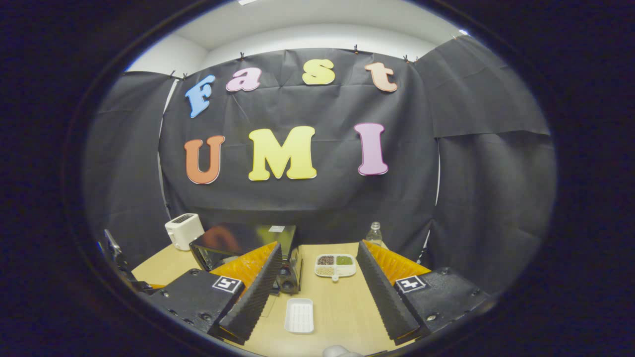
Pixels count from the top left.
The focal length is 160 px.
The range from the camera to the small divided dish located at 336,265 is 551 mm.
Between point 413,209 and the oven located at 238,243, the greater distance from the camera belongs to point 413,209.
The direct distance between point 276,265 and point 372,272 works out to 80 mm.
